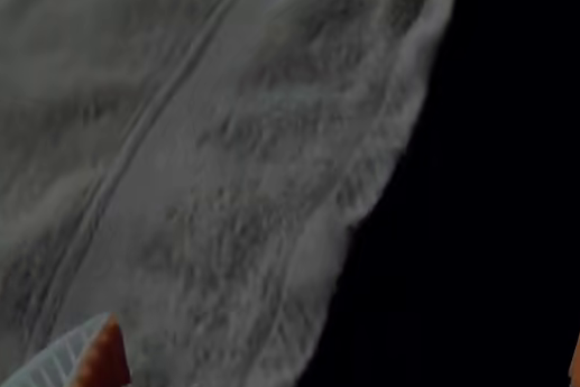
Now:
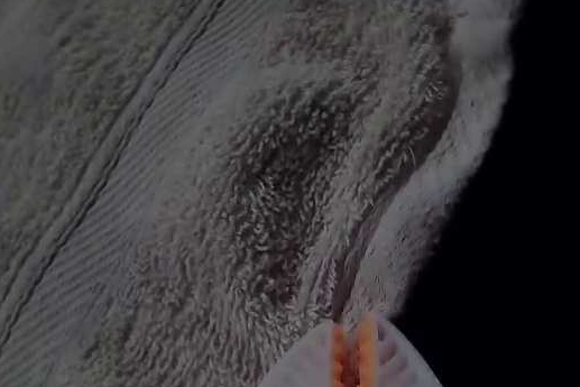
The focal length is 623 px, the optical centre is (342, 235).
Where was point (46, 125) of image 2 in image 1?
[156, 30]
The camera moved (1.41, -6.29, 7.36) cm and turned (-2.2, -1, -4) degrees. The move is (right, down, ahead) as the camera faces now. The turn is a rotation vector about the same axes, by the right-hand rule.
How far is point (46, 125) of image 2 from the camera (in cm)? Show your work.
Match in image 1: (156, 30)
Lens distortion: too large to triangulate
Depth by eye ≈ 13.9 cm
